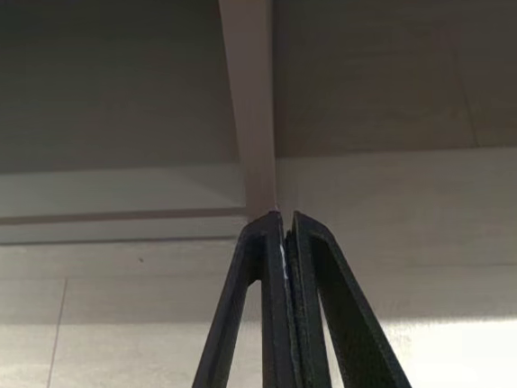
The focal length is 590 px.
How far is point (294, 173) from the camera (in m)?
0.863
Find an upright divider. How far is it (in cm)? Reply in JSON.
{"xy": [249, 107], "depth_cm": 59.9}
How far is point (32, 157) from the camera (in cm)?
82.6
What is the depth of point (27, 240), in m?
0.836
